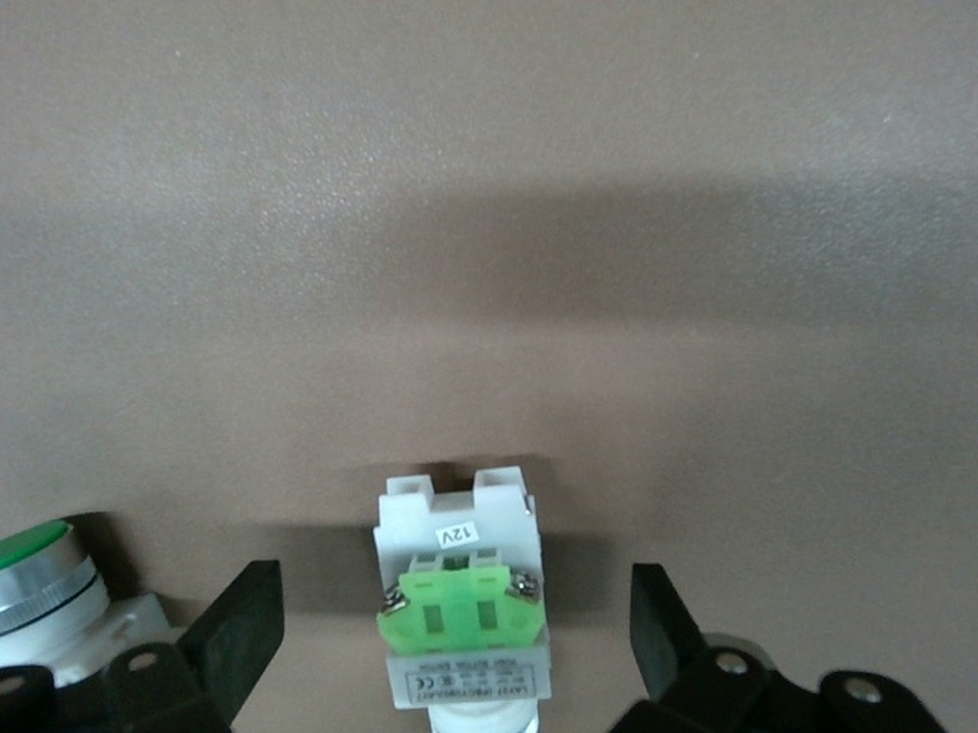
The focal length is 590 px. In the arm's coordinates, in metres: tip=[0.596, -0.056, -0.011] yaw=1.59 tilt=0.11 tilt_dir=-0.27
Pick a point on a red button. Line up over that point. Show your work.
Red button: at (459, 613)
Going straight down, the gripper lands at: (456, 596)
Offset right in the picture ≈ 0.004 m
Offset up in the picture ≈ 0.015 m (measured parallel to the ground, though from here the point appears below the landing spot)
Picture right, in the arm's axes = (cos(yaw), sin(yaw)) = (cos(1.59), sin(1.59)) = (-0.019, 1.000)
Picture up, in the arm's axes = (-sin(yaw), cos(yaw)) = (-1.000, -0.019)
Move = offset right × picture right + offset up × picture up = 0.004 × (-0.019, 1.000) + 0.015 × (-1.000, -0.019) = (-0.015, 0.004) m
Target = tip + move = (0.596, -0.056) + (-0.015, 0.004) = (0.581, -0.052) m
Length of the move = √((-0.015)² + 0.004²) = 0.016 m
Already lined up (within 0.02 m)? 0.016 < 0.02, so yes
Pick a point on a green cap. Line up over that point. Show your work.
Green cap: at (29, 542)
Going straight down, the gripper lands at: (456, 596)
Offset right in the picture ≈ -0.103 m
Offset up in the picture ≈ 0.026 m
Picture right, in the arm's axes = (cos(yaw), sin(yaw)) = (cos(1.59), sin(1.59)) = (-0.019, 1.000)
Picture up, in the arm's axes = (-sin(yaw), cos(yaw)) = (-1.000, -0.019)
Move = offset right × picture right + offset up × picture up = -0.103 × (-0.019, 1.000) + 0.026 × (-1.000, -0.019) = (-0.024, -0.103) m
Target = tip + move = (0.596, -0.056) + (-0.024, -0.103) = (0.572, -0.159) m
Length of the move = √((-0.024)² + (-0.103)²) = 0.106 m
Already lined up (within 0.02 m)? 0.106 ≥ 0.02, so no
